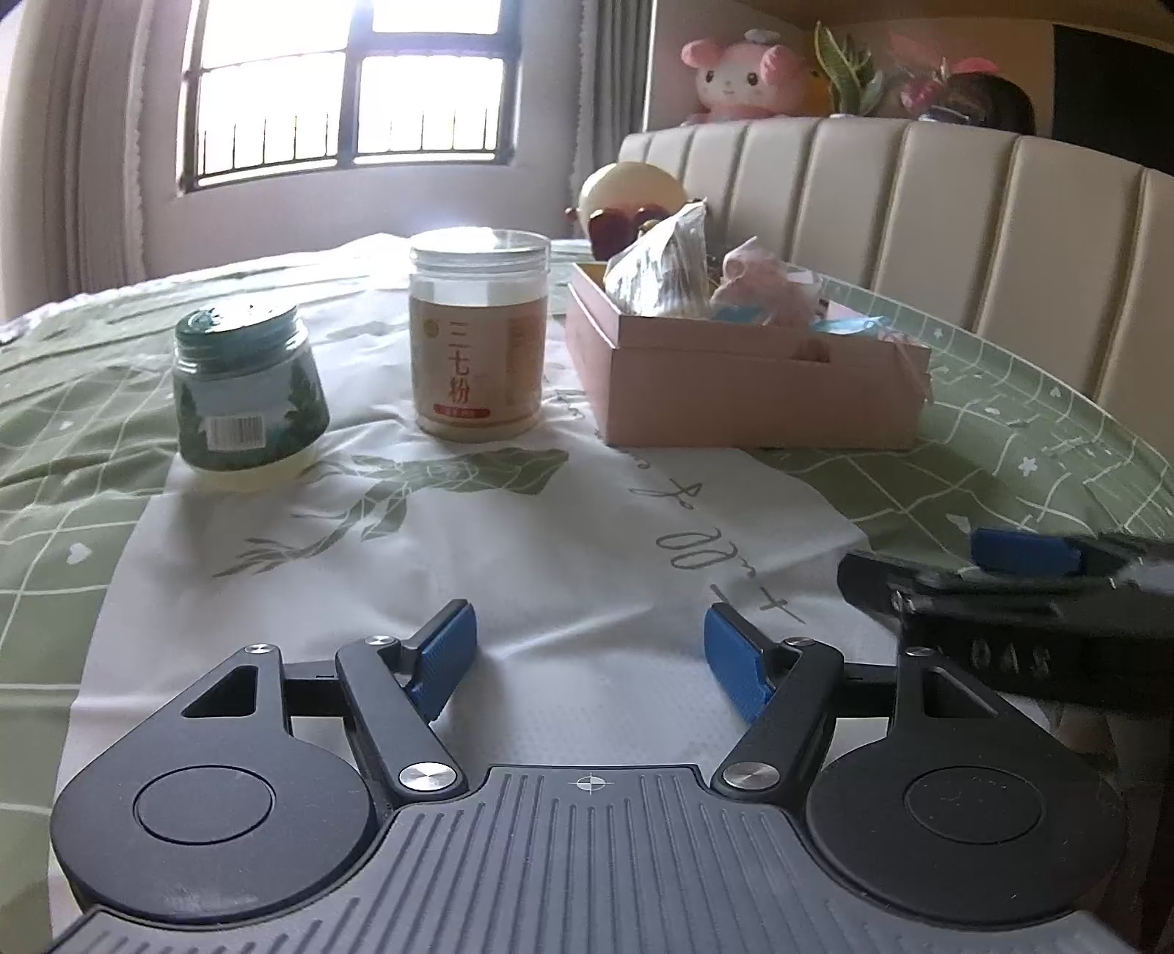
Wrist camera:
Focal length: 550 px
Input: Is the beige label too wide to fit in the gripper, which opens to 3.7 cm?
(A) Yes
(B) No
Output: A
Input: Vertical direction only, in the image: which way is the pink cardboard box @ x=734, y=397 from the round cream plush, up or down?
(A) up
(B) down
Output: B
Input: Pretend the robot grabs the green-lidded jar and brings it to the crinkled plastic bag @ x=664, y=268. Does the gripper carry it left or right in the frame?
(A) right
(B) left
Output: A
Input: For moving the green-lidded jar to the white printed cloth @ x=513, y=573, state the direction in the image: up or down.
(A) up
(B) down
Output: B
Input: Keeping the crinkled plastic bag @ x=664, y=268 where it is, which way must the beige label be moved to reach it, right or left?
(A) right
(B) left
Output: A
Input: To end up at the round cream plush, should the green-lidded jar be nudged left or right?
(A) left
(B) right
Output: B
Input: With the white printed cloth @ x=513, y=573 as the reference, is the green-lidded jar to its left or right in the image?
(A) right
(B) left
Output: B
